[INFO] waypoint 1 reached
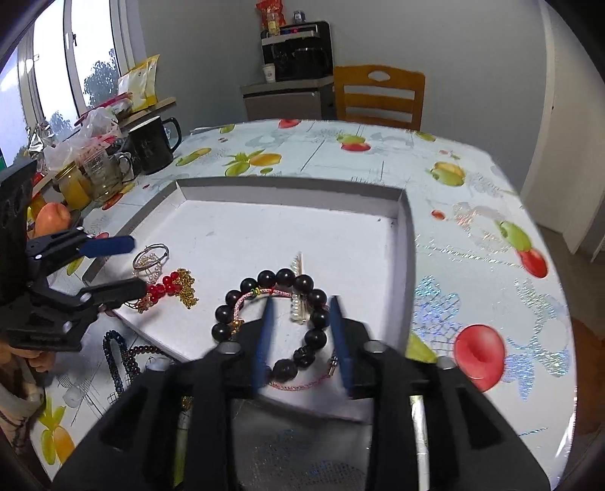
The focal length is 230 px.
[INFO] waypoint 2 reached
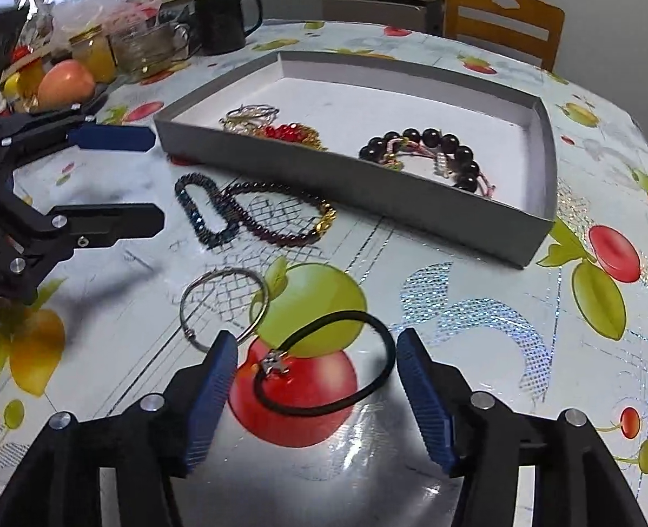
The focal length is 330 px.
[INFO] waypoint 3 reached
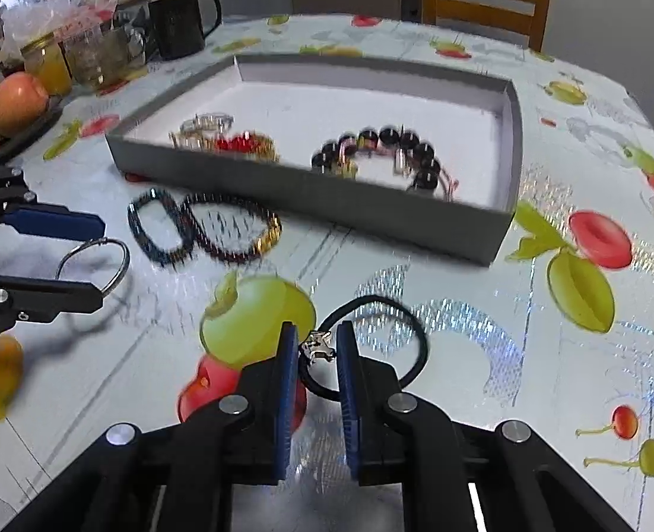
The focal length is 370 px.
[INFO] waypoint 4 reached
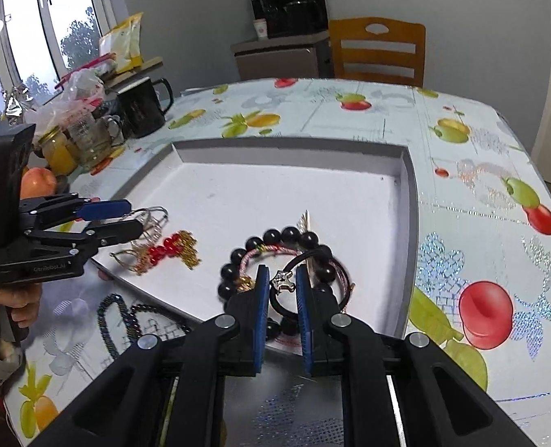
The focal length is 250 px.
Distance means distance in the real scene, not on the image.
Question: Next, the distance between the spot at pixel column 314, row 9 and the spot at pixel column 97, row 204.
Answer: That's roughly 123.8 cm.

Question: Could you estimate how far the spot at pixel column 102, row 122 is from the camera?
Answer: Somewhere near 41.1 cm.

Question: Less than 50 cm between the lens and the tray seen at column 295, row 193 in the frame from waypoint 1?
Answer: yes

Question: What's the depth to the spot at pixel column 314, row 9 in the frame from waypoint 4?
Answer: Roughly 85.1 cm from the viewpoint.

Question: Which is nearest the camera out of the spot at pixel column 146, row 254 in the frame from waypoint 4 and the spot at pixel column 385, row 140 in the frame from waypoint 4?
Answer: The spot at pixel column 146, row 254 in the frame from waypoint 4 is nearer the lens.

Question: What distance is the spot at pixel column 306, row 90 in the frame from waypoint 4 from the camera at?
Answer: I'd estimate 45.6 cm.

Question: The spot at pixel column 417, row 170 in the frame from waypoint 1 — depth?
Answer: Depth: 29.9 cm.

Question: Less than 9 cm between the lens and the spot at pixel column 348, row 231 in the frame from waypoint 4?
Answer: no

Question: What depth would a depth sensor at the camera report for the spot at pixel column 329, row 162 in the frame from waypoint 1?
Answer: It's about 33.2 cm away.

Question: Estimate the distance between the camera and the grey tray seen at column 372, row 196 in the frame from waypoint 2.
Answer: About 18.1 cm from the camera.

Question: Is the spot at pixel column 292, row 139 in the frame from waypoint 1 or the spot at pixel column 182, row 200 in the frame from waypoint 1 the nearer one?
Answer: The spot at pixel column 182, row 200 in the frame from waypoint 1 is closer to the camera.

